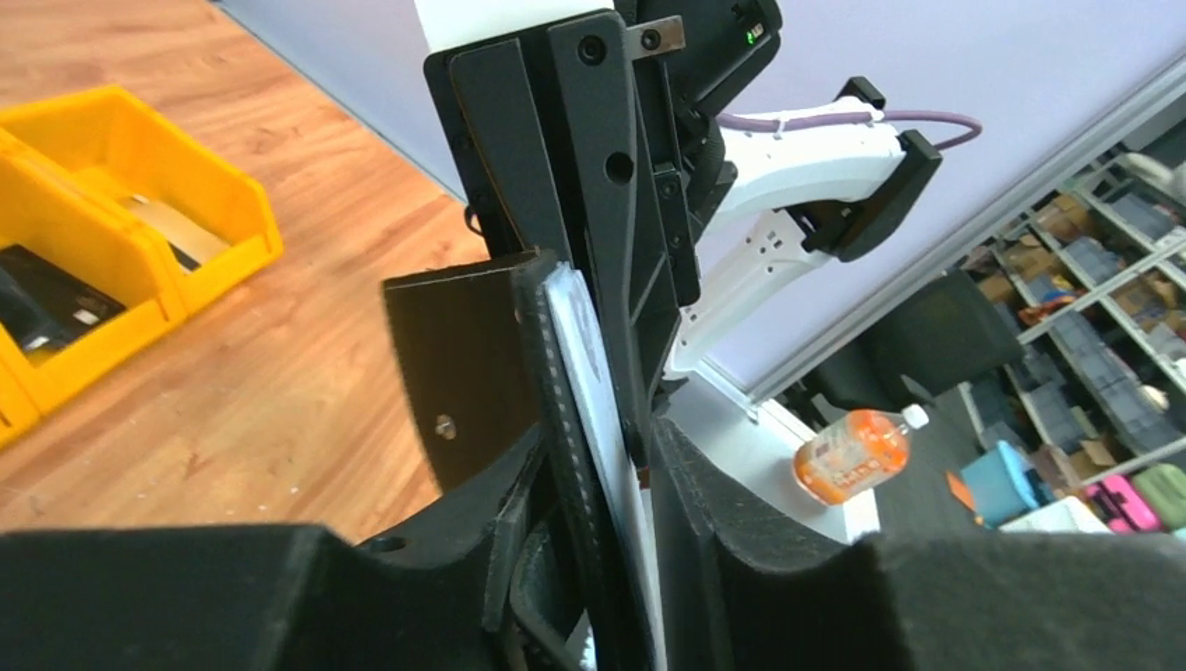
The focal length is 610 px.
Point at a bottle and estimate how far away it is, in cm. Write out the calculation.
Pixel: (858, 453)
Opposite edges: (798, 482), (927, 414)
Apparent size = √((927 − 798)² + (482 − 414)²) = 146 px
True size ≈ 20.8 cm
Distance = focal length × true size ÷ apparent size = 610 × 20.8 ÷ 146 = 86.9 cm
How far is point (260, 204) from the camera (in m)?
0.532
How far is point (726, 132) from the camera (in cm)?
37.0
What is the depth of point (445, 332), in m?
0.154
